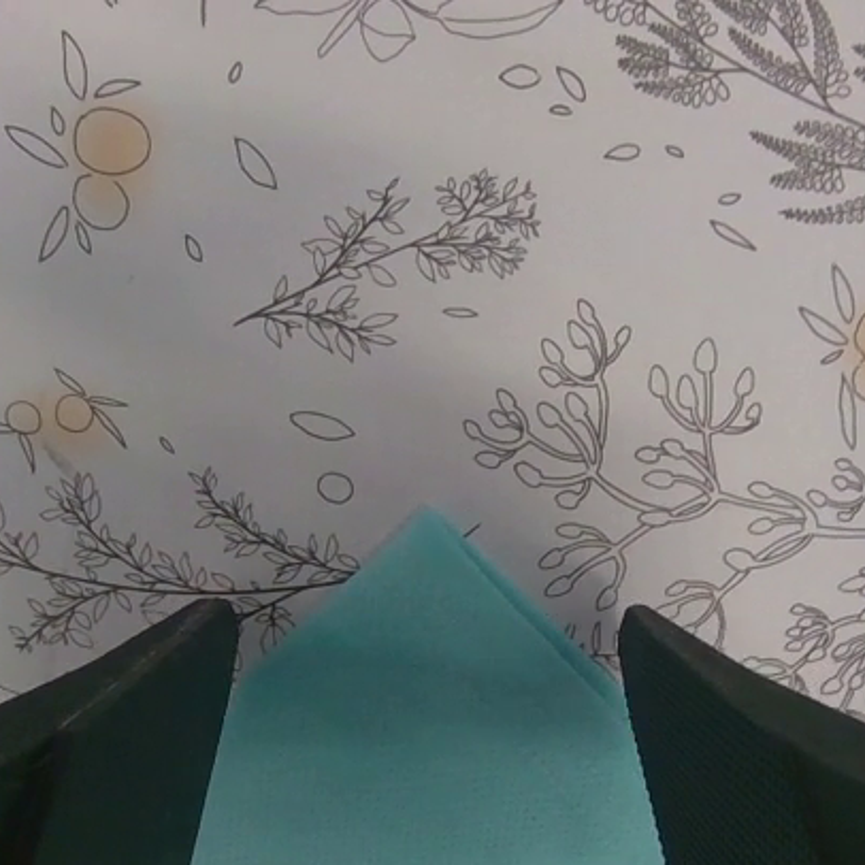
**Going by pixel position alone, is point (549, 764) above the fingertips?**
no

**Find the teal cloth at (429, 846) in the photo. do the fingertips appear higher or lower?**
higher

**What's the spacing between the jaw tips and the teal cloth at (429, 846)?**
1.9 in

